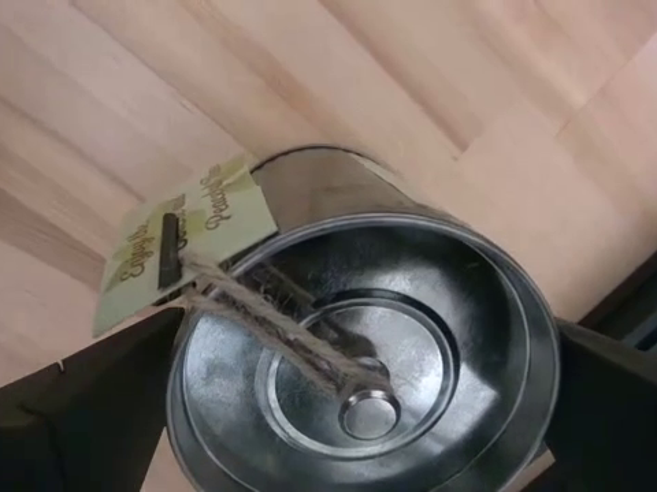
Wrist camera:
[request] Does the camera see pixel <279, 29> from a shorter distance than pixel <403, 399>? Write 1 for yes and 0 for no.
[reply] 0
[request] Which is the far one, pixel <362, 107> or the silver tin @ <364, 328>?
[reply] Pixel <362, 107> is more distant.
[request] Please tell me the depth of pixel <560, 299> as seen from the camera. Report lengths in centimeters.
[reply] 19.7 centimetres or so.
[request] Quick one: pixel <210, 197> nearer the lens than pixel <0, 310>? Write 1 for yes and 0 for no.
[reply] 1
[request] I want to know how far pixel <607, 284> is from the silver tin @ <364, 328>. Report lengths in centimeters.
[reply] Best guess: 15.7 centimetres.
